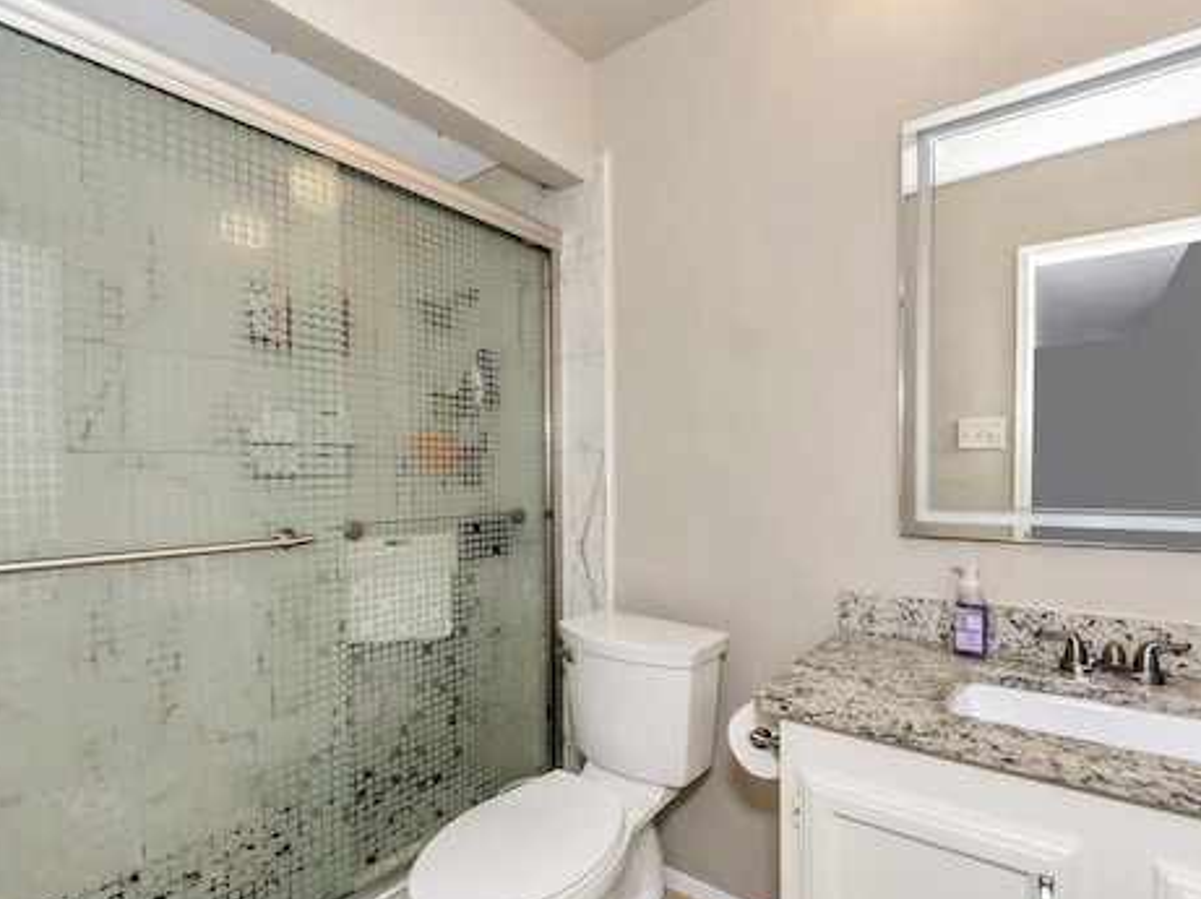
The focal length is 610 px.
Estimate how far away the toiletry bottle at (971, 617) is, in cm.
118.0
